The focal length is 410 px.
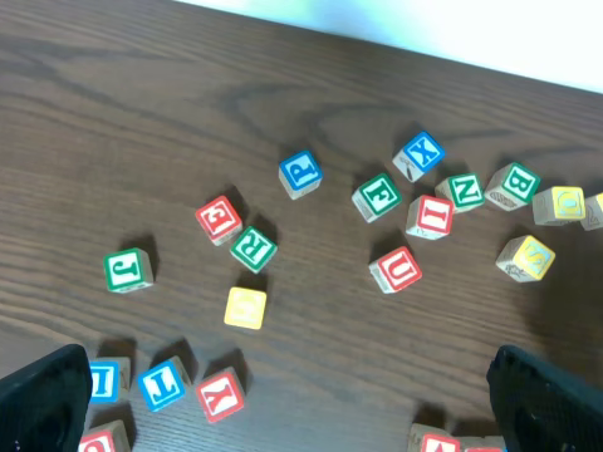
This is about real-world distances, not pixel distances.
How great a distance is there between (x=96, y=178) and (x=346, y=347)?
27.6cm

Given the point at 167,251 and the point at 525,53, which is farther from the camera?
the point at 525,53

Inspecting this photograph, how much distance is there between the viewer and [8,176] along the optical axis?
366 millimetres

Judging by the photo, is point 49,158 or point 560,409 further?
point 49,158

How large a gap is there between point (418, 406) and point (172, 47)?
0.413m

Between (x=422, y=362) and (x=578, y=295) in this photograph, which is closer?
(x=422, y=362)

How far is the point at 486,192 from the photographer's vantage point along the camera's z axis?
1.301 feet

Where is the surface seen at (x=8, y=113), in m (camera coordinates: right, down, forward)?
(-0.282, -0.108, 0.378)

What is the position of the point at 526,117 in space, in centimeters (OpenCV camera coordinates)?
(23.1, -11.2, 42.5)

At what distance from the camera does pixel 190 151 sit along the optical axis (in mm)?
386

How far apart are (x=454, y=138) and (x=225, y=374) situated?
1.014ft

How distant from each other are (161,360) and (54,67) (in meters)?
0.303

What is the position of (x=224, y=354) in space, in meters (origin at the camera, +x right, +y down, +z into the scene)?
(-0.068, 0.112, 0.353)

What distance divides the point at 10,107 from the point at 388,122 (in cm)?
36.8

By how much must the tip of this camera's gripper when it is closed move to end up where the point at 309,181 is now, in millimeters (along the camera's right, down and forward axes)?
(11, -73, 263)

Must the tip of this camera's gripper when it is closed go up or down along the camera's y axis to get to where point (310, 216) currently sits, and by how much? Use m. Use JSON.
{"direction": "up", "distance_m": 0.043}

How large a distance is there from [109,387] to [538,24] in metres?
0.477

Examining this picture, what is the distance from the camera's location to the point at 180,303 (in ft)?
1.174

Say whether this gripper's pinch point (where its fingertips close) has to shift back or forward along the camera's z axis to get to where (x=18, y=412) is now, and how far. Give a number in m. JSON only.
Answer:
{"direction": "back", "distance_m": 0.023}

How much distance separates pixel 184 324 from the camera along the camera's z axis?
354mm

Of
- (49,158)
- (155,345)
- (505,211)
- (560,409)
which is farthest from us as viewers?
(505,211)

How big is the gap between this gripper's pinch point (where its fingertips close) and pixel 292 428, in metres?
0.287

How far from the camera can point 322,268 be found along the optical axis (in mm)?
375

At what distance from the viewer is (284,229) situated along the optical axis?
0.379 meters

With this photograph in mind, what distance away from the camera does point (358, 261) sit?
379 mm

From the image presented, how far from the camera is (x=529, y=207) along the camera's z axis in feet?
1.326

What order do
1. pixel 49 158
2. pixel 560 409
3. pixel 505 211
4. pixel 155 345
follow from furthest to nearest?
pixel 505 211 → pixel 49 158 → pixel 155 345 → pixel 560 409
